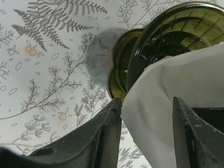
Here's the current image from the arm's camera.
Seen from the camera, the white coffee filter at pixel (x=216, y=77) lies at a depth of 6.9 inches.
The surface at (x=113, y=41) has a depth from the camera of 14.0 inches.
Between the surface at (x=223, y=112) and the surface at (x=66, y=138), the one lying at greater depth is the surface at (x=223, y=112).
Along the camera's viewing axis, the surface at (x=128, y=140) is 15.2 inches out.
Measured in 3D, the distance from the white coffee filter at pixel (x=216, y=77) to the surface at (x=128, y=140) is 9.2 inches.
